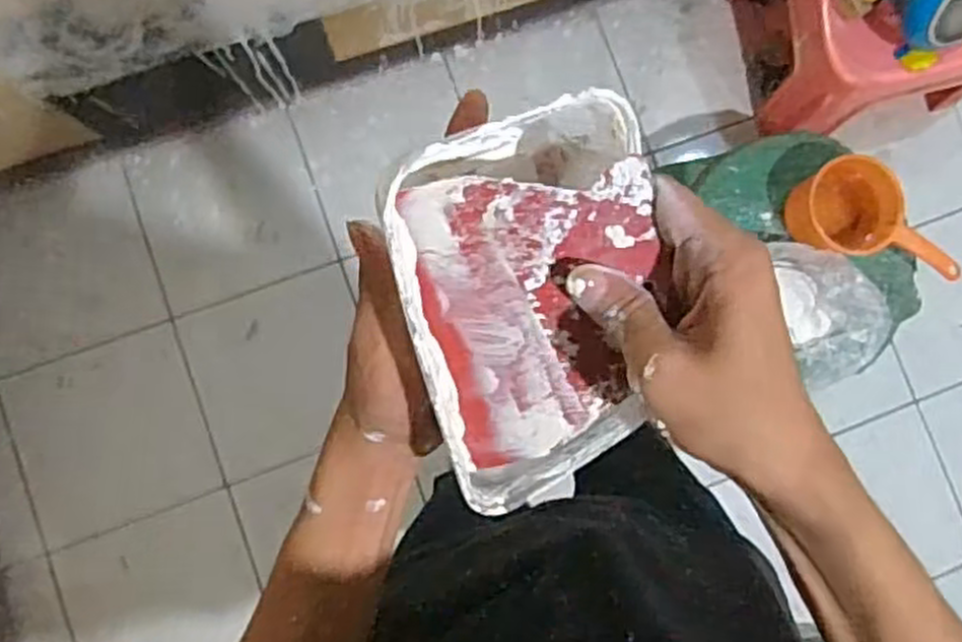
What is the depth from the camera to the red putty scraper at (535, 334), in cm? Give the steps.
Edge pixels: (498, 178), (498, 469)
Actual span across the view: about 12.1 cm
Apparent span = 469 - 178 = 291 px
Focal length: about 810 px
Depth = focal length * actual span / apparent span = 810 * 12.1 / 291 = 33.7 cm
